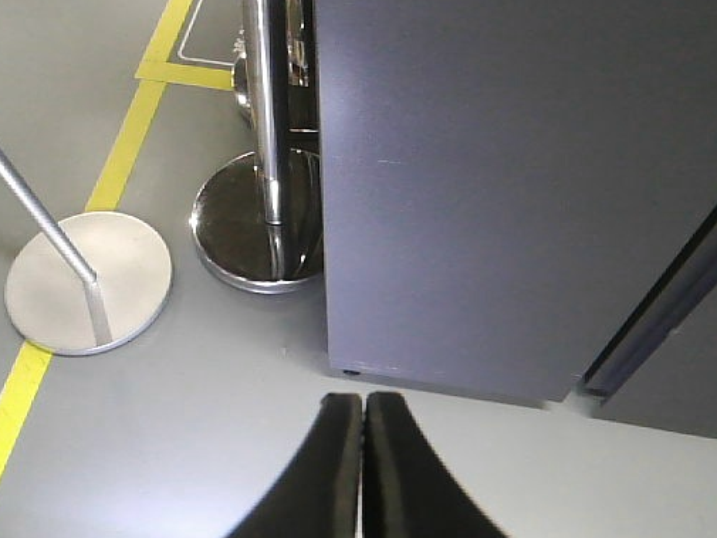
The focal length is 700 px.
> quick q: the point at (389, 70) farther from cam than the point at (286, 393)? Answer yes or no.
no
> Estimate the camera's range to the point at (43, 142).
1416 mm
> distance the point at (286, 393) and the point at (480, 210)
559 mm
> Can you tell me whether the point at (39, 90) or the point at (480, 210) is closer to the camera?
the point at (480, 210)
